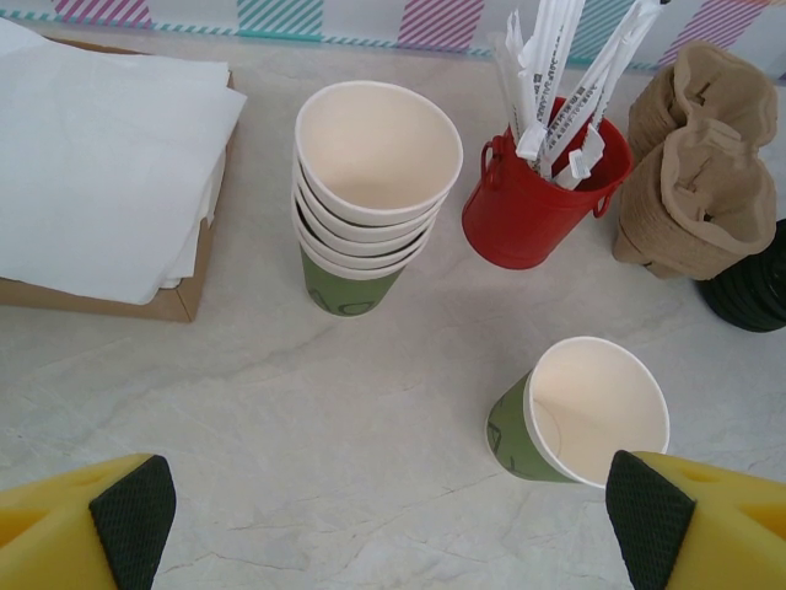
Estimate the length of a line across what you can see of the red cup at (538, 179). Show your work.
Physical size ≈ 9.3 cm
Endpoints: (503, 134), (574, 226)
Apparent size = √((574 - 503)² + (226 - 134)²) = 116 px
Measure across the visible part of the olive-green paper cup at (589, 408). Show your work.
Physical size ≈ 12.3 cm
Endpoints: (497, 461), (651, 374)
Apparent size = √((651 - 497)² + (461 - 374)²) = 177 px
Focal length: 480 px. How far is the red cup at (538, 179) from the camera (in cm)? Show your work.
Depth = focal length · physical size / apparent size = 480 · 9.3 / 116 = 38.5 cm
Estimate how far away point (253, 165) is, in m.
0.436
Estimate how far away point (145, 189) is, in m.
0.335
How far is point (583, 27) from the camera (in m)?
0.566
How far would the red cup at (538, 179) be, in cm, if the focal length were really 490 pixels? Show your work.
Depth = focal length · physical size / apparent size = 490 · 9.3 / 116 = 39.3 cm
